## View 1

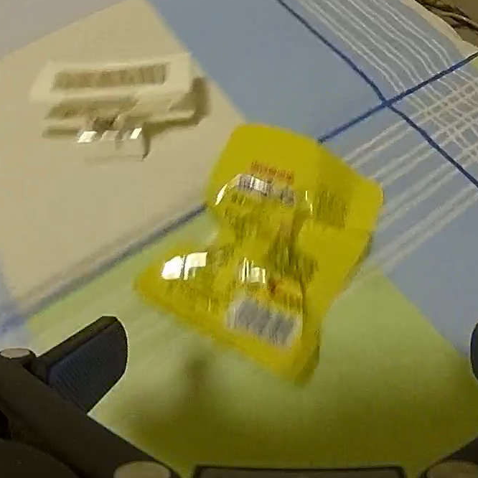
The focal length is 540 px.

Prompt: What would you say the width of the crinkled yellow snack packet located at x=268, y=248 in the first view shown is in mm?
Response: 69

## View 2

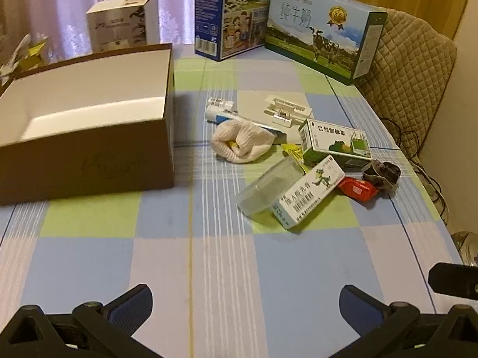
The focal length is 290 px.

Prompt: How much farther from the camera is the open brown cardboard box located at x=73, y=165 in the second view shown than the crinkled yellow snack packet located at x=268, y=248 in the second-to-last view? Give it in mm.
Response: 86

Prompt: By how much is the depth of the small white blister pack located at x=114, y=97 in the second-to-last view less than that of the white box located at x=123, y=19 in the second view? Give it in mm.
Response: 192

